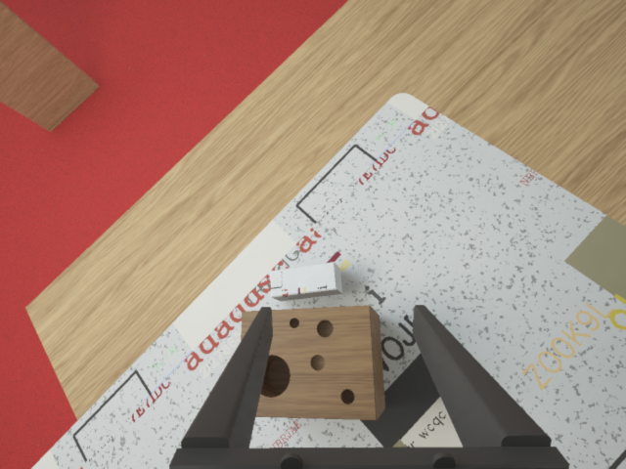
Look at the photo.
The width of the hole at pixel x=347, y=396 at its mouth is 0.8cm.
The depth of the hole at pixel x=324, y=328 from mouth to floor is 0.7cm.
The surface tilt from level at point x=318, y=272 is 0°.
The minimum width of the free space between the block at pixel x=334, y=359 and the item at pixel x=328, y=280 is 1.4cm.
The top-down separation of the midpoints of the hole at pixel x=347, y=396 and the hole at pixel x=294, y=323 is 5.3cm.
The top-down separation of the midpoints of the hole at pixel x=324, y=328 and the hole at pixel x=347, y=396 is 4.0cm.
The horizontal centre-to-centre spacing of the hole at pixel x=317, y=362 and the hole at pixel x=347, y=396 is 2.5cm.
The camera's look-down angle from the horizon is 66°.
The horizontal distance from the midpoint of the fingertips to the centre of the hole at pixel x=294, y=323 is 4.1cm.
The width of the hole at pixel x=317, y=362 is 0.9cm.
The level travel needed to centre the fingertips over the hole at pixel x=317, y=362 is 3.2cm.
